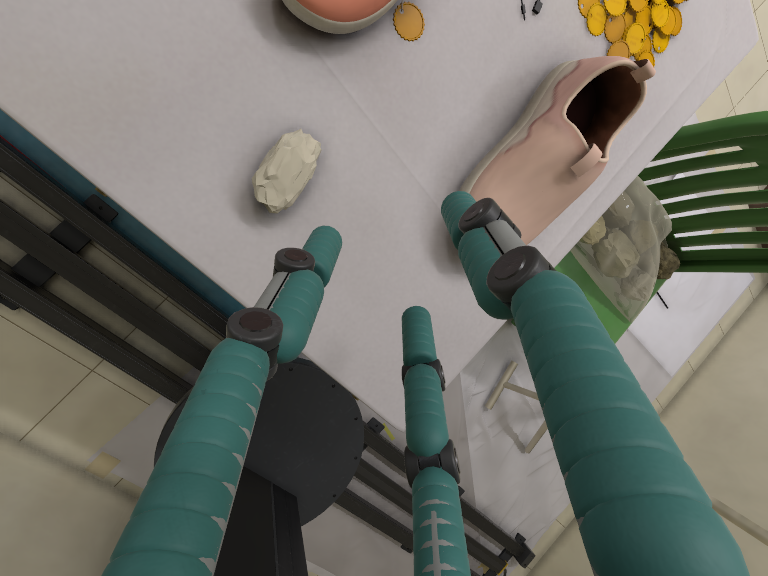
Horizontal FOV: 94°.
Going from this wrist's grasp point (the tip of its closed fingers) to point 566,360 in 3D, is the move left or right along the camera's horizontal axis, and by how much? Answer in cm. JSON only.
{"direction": "right", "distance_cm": 2.3}

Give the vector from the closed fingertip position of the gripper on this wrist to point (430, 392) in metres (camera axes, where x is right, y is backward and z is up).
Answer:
(0.011, 0.025, -0.050)

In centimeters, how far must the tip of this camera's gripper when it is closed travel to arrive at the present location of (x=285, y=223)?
17.5

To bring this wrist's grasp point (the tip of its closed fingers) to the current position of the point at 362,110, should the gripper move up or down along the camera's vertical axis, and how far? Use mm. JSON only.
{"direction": "up", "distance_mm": 146}

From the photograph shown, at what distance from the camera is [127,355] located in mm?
833

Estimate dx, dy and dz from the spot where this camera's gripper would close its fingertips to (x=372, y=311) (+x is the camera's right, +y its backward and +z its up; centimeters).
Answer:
(-1.9, -18.5, -3.1)

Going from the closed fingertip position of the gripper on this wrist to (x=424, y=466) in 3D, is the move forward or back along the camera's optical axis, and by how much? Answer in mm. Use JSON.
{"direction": "back", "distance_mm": 43}

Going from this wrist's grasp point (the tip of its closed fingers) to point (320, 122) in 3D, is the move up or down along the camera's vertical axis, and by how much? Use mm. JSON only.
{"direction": "up", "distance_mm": 131}

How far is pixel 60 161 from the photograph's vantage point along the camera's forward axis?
745mm

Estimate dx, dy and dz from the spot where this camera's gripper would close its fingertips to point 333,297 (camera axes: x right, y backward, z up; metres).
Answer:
(-0.055, -0.169, -0.017)

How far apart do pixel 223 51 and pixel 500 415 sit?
53.07 inches

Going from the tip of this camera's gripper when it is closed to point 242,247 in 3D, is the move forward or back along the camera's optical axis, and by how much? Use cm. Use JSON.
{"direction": "forward", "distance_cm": 13.3}

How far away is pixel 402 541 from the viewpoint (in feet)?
4.055

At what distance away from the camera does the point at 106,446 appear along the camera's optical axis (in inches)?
35.12

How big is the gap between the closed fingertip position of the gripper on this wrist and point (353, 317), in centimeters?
18.7

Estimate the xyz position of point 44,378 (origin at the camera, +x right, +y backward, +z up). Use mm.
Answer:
(-781, -819, -208)

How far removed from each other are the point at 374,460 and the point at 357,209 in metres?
1.054

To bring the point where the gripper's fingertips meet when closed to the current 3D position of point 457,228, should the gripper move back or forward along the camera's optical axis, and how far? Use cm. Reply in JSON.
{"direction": "back", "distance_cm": 3.6}

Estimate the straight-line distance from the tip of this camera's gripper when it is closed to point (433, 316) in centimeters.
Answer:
21.8

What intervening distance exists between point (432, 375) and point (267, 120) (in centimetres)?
24.7
